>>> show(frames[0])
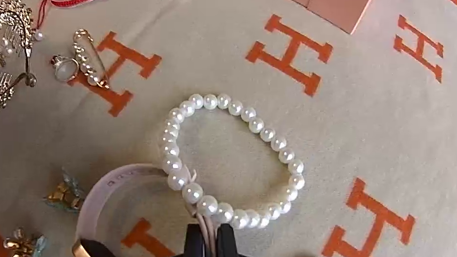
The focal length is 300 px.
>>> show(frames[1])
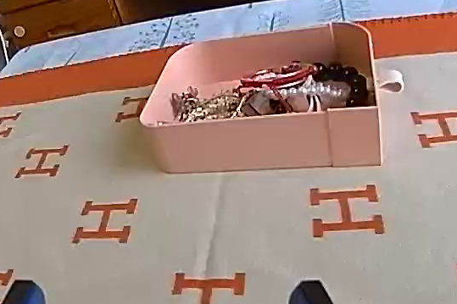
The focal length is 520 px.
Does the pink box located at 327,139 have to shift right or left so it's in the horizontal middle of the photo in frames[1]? left
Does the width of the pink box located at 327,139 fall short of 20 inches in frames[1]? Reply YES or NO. YES
